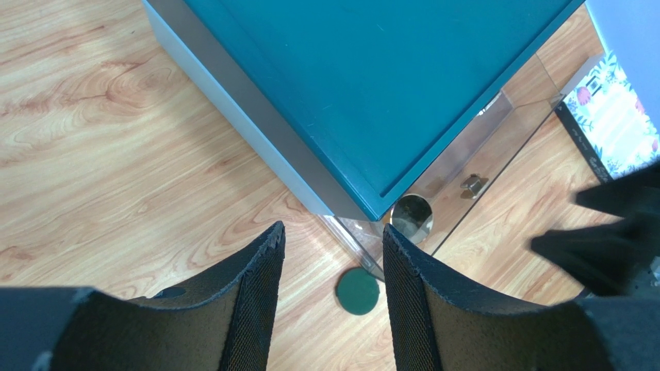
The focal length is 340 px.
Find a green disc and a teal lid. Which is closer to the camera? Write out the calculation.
Green disc: pixel (358, 290), depth ≈ 38.6 cm
Teal lid: pixel (379, 72), depth ≈ 23.1 cm
Compare the depths: 23.1 < 38.6
Answer: teal lid
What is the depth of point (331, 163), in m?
0.216
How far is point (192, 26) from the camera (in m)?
0.212
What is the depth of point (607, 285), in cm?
24.7
